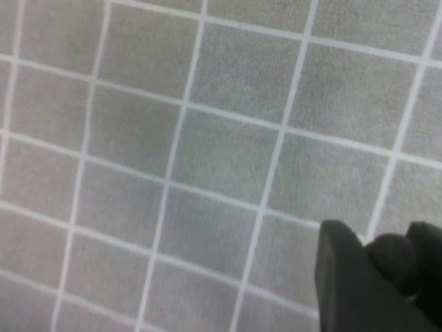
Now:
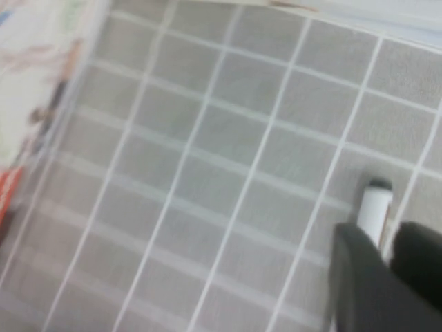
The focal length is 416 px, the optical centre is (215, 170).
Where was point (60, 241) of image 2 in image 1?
out of view
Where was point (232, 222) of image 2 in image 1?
[170, 179]
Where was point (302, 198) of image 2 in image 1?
[259, 136]
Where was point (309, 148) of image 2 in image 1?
[259, 59]
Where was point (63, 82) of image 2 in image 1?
out of view
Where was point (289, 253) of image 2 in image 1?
[250, 212]
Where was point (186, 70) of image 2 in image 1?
out of view
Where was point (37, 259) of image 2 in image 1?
out of view
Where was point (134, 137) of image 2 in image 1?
[20, 79]
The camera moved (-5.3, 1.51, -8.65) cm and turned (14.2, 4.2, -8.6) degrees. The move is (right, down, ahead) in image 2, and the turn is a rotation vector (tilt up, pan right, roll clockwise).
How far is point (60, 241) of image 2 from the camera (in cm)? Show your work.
Same point in image 1: out of view, so can't triangulate
Depth ≈ 30.6 cm
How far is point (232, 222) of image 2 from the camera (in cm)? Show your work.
Same point in image 1: (170, 179)
Lens distortion: small
Without the rotation = (170, 179) rotated by (-14.2, -4.2, 8.6) degrees = (128, 276)
Parallax in x = 128 − 232 = -104 px
Pixels from centre = 128 − 215 = -87 px
Depth = (focal length × move right − pixels from centre × move ahead) / parallax = (416 × (-5.3) − (-87) × (-8.65)) / (-104) = (-2204.8 − 752.55) / (-104) = -2957.35 / (-104) = 28.4 cm
